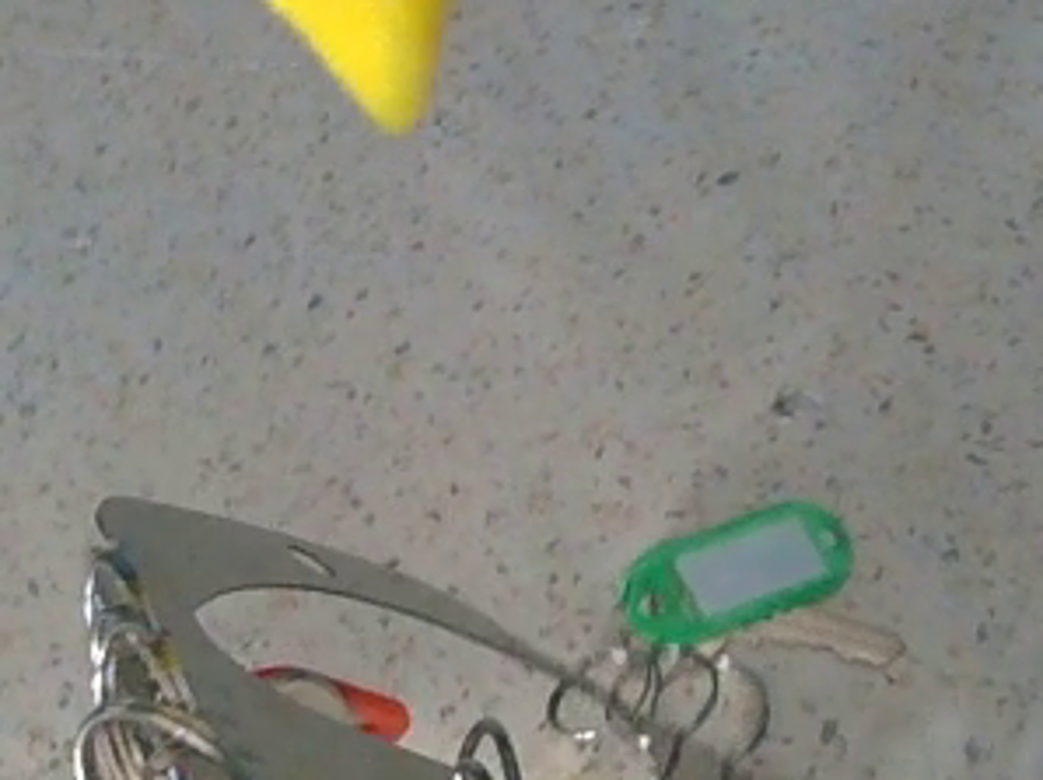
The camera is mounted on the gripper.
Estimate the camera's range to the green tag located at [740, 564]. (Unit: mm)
284 mm
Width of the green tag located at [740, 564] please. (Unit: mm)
22 mm
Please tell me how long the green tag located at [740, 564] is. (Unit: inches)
1.9 in
